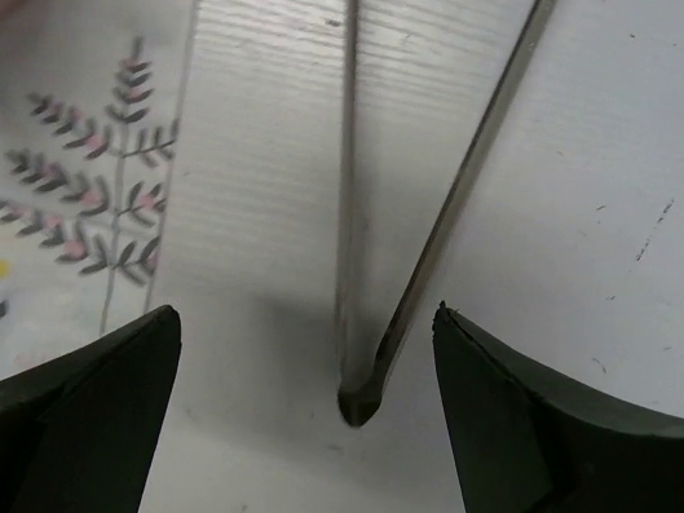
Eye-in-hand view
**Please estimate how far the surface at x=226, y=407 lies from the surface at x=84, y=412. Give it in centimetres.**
13.8 centimetres

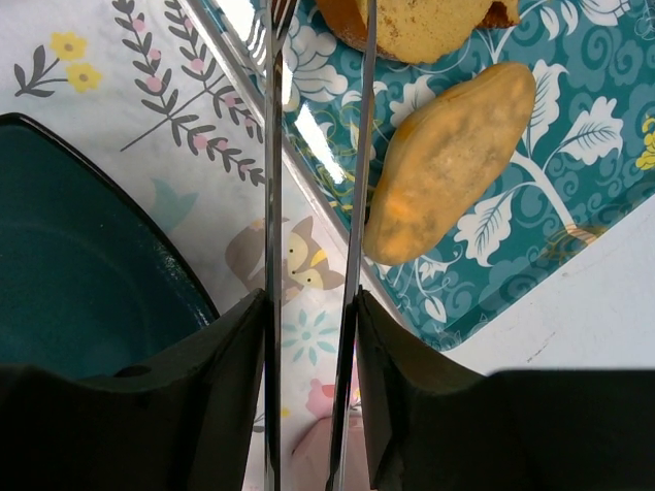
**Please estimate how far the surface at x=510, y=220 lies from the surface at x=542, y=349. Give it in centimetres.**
12.1 centimetres

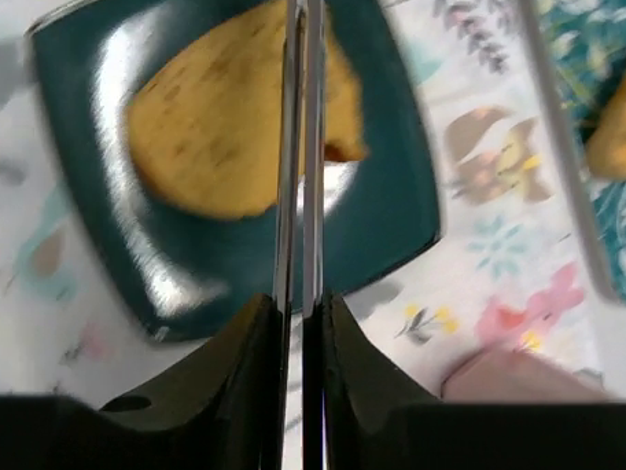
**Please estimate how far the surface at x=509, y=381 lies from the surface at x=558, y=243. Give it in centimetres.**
10.5 centimetres

